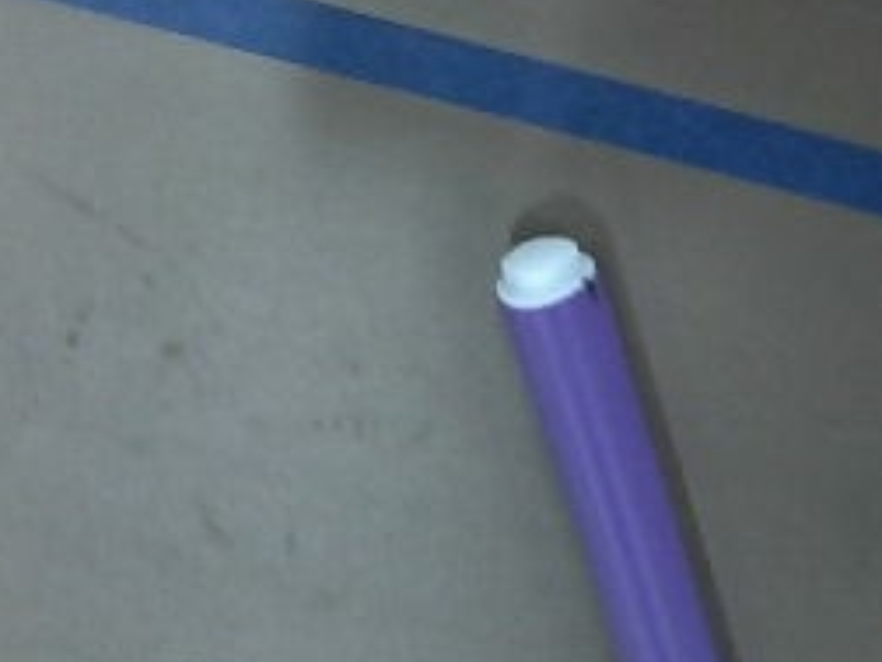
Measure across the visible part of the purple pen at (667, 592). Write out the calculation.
Physical span ≈ 1.7 cm
Edges: (603, 614), (706, 580)
Span in the image = √((706 - 603)² + (614 - 580)²) = 108 px
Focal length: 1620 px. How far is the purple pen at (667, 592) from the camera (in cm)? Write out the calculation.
Depth = focal length × physical span / span in the image = 1620 × 1.7 / 108 = 25.5 cm
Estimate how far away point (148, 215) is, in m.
0.243
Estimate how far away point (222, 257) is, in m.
0.245
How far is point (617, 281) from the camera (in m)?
0.248
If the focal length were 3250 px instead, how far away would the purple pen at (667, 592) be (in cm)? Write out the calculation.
Depth = focal length × physical span / span in the image = 3250 × 1.7 / 108 = 51.2 cm
